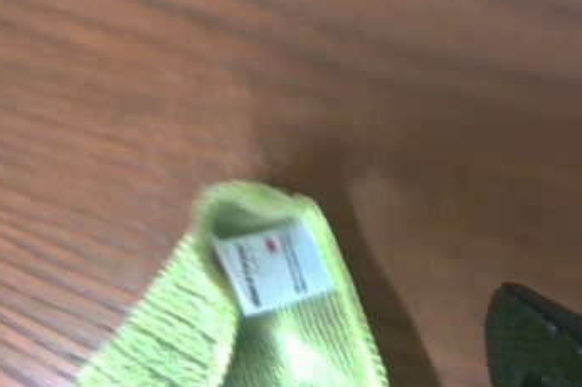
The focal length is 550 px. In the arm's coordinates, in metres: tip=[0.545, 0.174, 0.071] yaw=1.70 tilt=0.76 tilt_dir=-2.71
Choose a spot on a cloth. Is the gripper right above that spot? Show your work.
Cloth: pixel (202, 369)
Going straight down, the gripper lands at: (271, 317)
Gap right in the image ~ -0.017 m
Gap up in the image ~ -0.013 m
Image right, in the arm's axes = (cos(yaw), sin(yaw)) = (cos(1.70), sin(1.70)) = (-0.129, 0.992)
Image up, in the arm's axes = (-sin(yaw), cos(yaw)) = (-0.992, -0.129)
Move = gap right * image right + gap up * image up = -0.017 * (-0.129, 0.992) + (-0.013) * (-0.992, -0.129) = (0.015, -0.015) m
New position = tip + move = (0.545, 0.174) + (0.015, -0.015) = (0.560, 0.159) m
Distance to move = sqrt(0.015**2 + (-0.015)**2) = 0.021 m
Lined up (within 0.02 m)? 0.021 >= 0.02, so no
